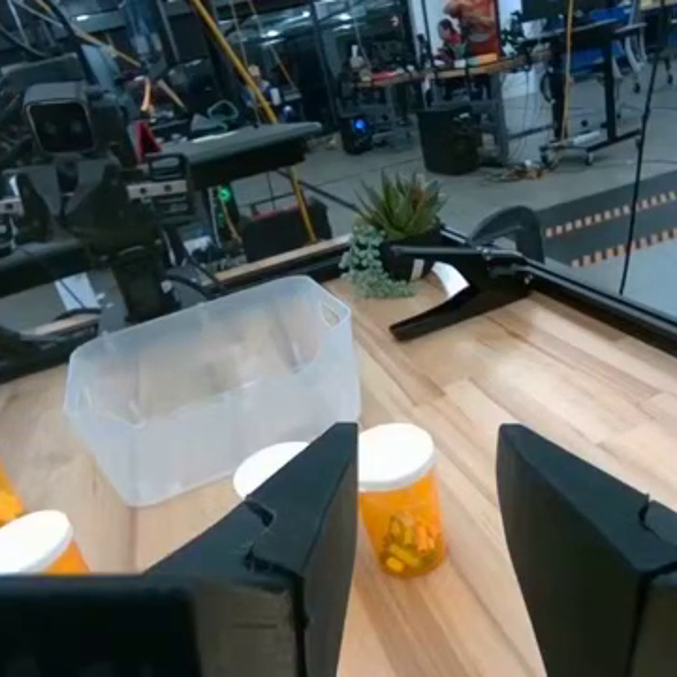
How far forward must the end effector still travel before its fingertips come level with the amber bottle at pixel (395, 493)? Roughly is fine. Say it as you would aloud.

six inches

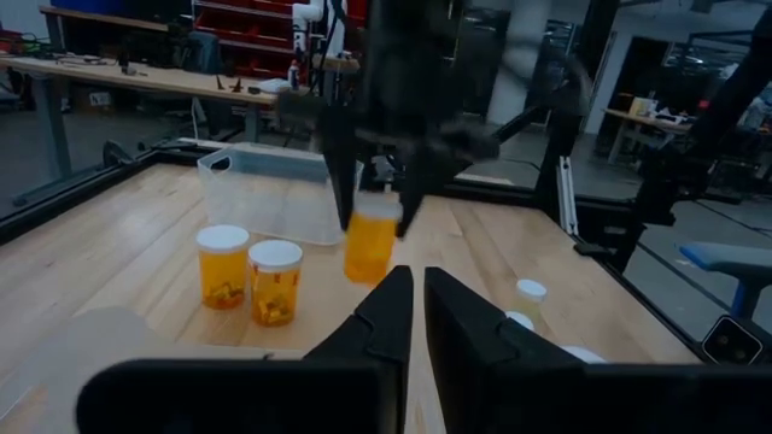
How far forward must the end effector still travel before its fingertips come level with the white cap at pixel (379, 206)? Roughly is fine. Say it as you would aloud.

eight inches

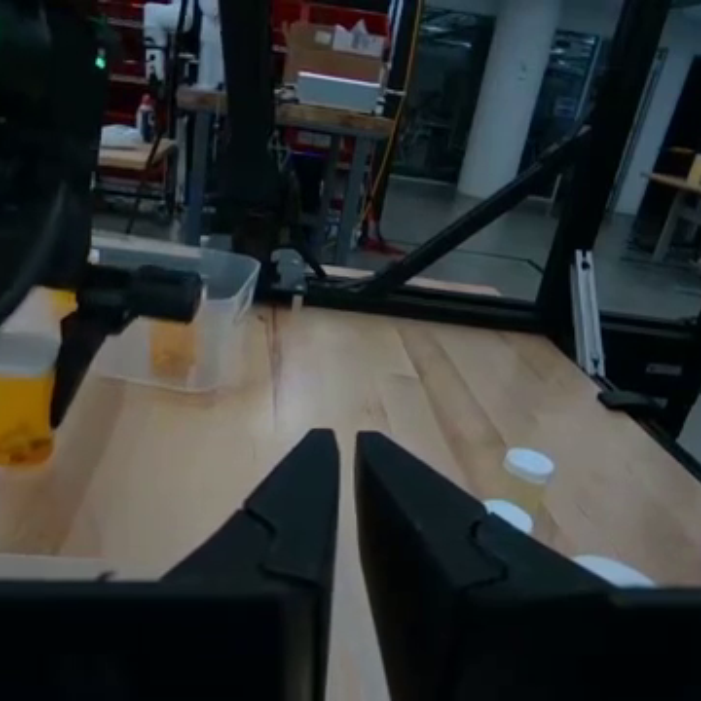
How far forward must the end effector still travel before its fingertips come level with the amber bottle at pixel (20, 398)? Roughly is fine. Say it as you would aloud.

nine inches

